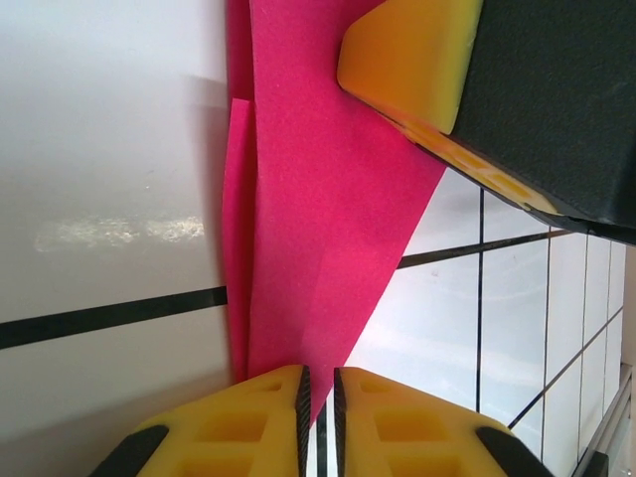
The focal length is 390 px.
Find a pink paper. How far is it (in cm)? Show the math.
Location: (239, 181)
Edges: (232, 370), (242, 99)
Size in the image = √((242 − 232)² + (370 − 99)²) = 271 px
True size ≈ 5.8 cm
Depth = focal length × true size / size in the image = 390 × 5.8 / 271 = 8.3 cm
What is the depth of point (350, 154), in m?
0.10
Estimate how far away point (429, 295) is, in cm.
14.3
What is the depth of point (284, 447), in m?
0.06
